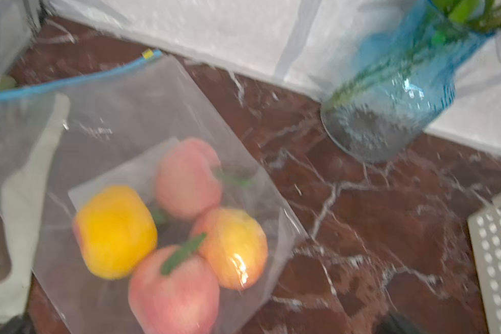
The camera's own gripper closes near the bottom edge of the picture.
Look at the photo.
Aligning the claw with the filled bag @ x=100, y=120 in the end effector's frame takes 13 centimeters left and 9 centimeters down.
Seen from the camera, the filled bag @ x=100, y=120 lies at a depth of 43 centimeters.
